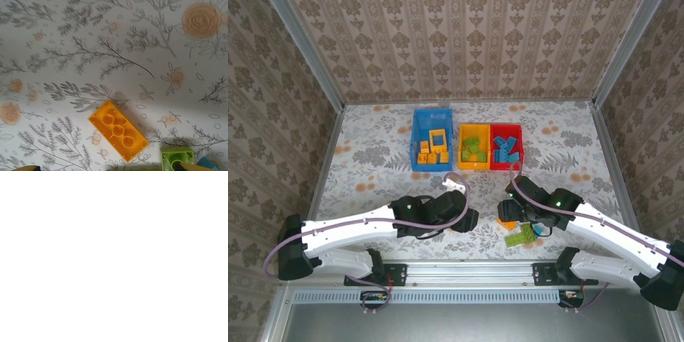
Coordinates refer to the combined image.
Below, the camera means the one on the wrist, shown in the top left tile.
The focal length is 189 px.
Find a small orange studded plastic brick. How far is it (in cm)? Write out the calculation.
Pixel: (118, 131)
Opposite edges: (97, 108), (139, 153)
Size in the image = sqrt((139 - 97)^2 + (153 - 108)^2) = 62 px
Physical size: about 6.4 cm
Depth = focal length * physical size / size in the image = 189 * 6.4 / 62 = 19.5 cm
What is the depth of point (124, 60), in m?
0.220
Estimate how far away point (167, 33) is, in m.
0.211
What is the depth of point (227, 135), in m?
0.201
